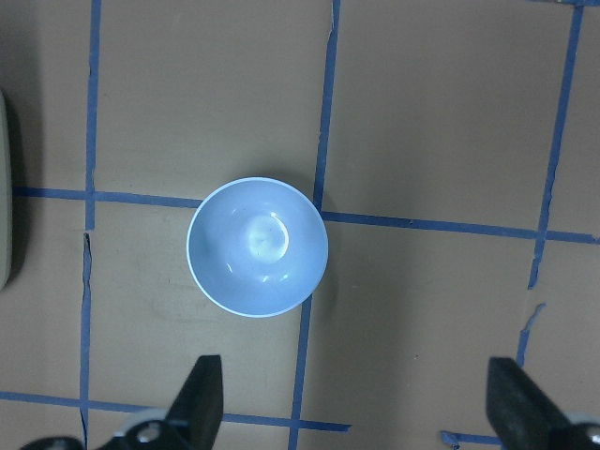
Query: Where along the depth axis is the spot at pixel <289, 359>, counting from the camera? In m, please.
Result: around 0.491 metres
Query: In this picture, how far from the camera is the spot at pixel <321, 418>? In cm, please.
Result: around 49.8 centimetres
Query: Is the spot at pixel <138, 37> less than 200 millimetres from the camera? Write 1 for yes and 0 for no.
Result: 0
